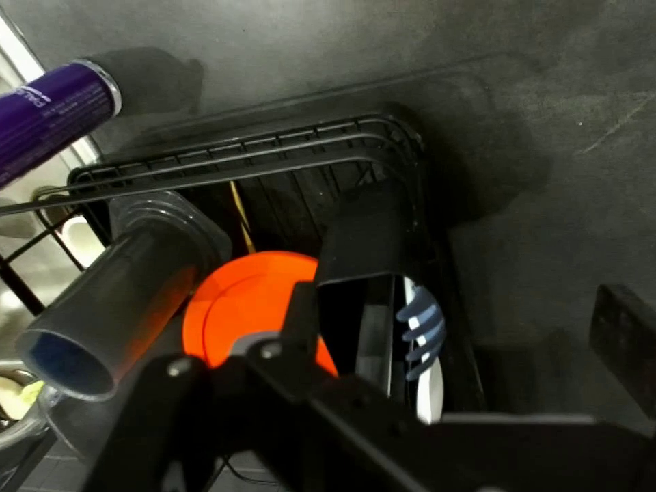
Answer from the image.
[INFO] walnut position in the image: not in frame
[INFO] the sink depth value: 0.395 meters
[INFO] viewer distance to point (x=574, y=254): 0.358 meters
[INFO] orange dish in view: yes
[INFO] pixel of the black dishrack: (x=402, y=149)
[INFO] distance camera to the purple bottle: 0.328 meters
